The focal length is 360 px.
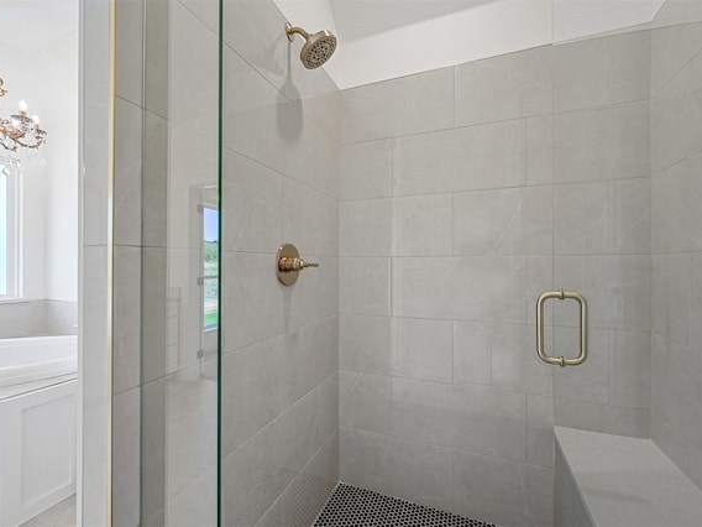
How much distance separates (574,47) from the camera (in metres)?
1.20

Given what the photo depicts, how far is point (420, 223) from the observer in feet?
5.07

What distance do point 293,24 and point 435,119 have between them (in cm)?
66

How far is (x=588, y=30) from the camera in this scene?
1.16 metres

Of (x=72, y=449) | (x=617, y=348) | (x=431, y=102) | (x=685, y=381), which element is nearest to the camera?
(x=72, y=449)

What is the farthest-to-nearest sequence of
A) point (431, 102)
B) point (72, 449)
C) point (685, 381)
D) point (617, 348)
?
point (431, 102), point (617, 348), point (685, 381), point (72, 449)

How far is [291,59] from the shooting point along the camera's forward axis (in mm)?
1238

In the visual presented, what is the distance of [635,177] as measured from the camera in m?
1.07

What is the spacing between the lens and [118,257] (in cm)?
56

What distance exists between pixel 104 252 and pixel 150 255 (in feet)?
0.21

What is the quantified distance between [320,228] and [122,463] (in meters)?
1.06

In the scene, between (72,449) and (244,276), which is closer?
(72,449)

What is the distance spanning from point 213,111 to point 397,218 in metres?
1.12

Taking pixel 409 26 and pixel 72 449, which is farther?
pixel 409 26

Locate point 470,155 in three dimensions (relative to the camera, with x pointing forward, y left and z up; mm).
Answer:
(1465, -482, 438)

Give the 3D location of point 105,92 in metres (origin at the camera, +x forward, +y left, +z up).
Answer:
(0.54, 0.37, 0.26)

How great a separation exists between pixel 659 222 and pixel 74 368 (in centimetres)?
138

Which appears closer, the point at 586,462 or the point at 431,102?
the point at 586,462

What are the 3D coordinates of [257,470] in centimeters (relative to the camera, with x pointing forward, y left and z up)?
(105, 28, -61)

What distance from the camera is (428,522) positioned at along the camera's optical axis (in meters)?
1.45

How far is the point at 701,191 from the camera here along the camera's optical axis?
89cm

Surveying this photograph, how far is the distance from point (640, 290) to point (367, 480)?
1320 mm

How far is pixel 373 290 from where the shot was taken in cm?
163
